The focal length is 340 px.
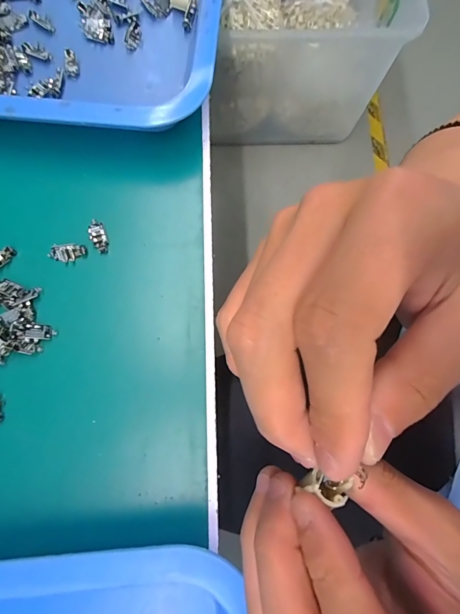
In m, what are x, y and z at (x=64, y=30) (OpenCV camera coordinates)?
(-0.143, -0.238, 0.292)

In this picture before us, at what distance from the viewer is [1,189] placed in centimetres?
26.4

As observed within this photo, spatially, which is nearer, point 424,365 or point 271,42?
point 424,365

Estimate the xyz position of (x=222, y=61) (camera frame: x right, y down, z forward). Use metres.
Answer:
(-0.017, -0.608, 0.838)

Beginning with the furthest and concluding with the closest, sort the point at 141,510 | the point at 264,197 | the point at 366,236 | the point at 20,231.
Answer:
1. the point at 264,197
2. the point at 20,231
3. the point at 141,510
4. the point at 366,236

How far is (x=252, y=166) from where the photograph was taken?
1.095 m

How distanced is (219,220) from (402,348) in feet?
3.492

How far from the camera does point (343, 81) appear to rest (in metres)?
0.924

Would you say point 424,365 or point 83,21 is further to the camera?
point 83,21

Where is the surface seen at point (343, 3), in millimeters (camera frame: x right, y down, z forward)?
(351, -941, 1048)

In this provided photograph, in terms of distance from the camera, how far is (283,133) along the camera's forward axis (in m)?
1.089

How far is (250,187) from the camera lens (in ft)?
3.656

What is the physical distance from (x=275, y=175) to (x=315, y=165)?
0.151 m

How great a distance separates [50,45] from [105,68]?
0.168ft

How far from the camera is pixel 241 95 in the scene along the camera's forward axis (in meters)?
0.945

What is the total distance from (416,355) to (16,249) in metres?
0.270

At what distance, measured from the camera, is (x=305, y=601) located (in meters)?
0.102

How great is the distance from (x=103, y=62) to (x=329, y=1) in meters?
1.130

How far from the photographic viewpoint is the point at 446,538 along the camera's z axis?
12.1cm

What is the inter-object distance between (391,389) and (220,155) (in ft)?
3.597

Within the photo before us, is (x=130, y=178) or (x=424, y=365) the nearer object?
(x=424, y=365)

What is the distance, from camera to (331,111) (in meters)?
1.027

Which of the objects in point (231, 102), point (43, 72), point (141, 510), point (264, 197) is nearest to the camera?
point (141, 510)
